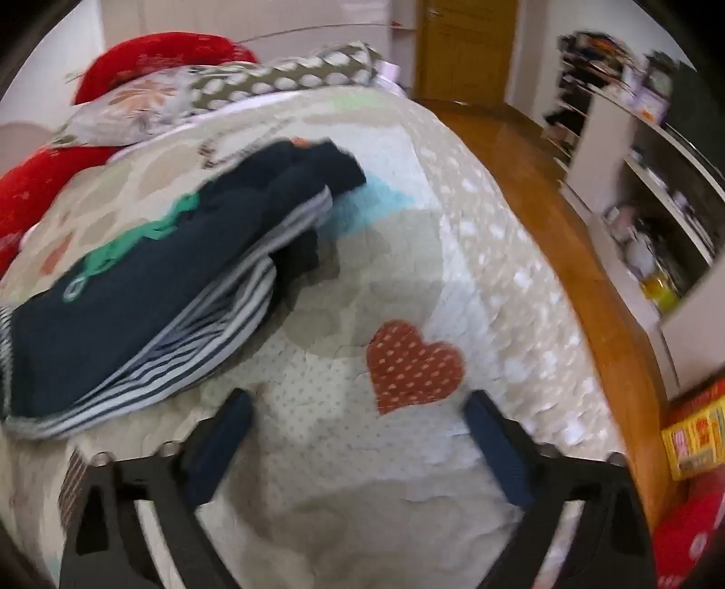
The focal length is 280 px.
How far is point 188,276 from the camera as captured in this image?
0.096 m

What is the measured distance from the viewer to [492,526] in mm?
71

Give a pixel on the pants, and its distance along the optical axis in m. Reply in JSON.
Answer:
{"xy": [150, 290], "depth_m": 0.093}

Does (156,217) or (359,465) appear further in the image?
(156,217)

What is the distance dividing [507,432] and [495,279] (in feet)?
0.288

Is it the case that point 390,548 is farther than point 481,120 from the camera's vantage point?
No

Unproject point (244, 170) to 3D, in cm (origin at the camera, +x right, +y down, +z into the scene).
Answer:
(-6.3, -7.9, 13.1)

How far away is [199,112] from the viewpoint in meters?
0.408

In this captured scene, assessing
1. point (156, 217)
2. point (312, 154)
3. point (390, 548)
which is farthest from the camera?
point (156, 217)

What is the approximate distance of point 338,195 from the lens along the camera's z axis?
0.136m

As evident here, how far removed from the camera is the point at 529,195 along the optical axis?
111.1 centimetres

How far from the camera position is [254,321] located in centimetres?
11.0

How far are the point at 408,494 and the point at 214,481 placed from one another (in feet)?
0.213

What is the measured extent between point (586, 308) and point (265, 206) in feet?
3.431

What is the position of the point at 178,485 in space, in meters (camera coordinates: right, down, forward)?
(-0.046, 0.044, 0.050)

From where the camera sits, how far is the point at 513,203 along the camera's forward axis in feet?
3.508

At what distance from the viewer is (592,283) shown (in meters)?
0.793

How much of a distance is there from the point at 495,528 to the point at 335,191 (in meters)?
0.166
